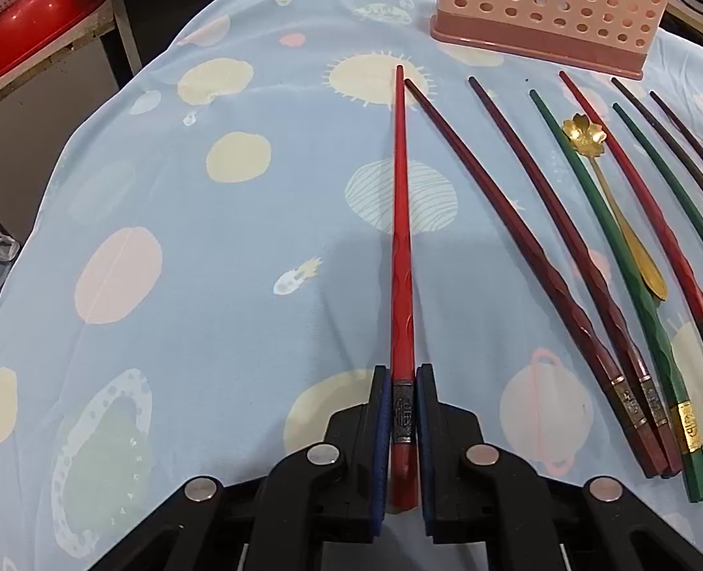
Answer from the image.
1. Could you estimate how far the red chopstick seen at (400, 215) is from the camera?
About 16.2 cm
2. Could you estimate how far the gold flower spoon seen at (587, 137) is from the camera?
About 18.4 cm
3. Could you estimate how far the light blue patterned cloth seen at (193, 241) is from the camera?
About 16.0 cm
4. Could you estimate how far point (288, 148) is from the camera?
About 19.0 cm
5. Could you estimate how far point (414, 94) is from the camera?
About 21.3 cm
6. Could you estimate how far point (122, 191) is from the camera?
About 18.0 cm
